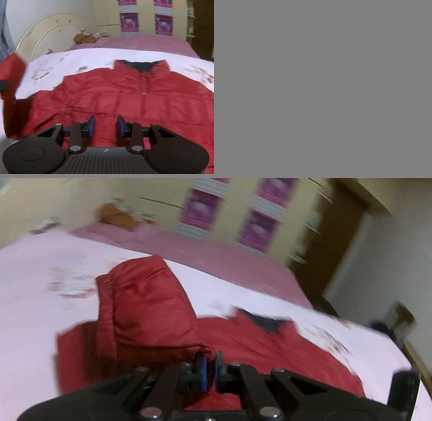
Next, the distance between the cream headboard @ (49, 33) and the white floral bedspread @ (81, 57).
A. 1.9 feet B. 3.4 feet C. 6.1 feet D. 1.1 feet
B.
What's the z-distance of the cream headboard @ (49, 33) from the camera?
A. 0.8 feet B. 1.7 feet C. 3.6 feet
C.
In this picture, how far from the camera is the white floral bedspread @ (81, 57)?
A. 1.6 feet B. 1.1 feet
A.
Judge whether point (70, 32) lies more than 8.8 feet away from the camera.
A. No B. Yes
A.
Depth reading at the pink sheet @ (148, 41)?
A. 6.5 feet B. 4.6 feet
B.
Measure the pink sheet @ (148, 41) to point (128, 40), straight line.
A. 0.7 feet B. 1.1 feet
B.
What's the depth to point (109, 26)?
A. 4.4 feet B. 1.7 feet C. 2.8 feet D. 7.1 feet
D.
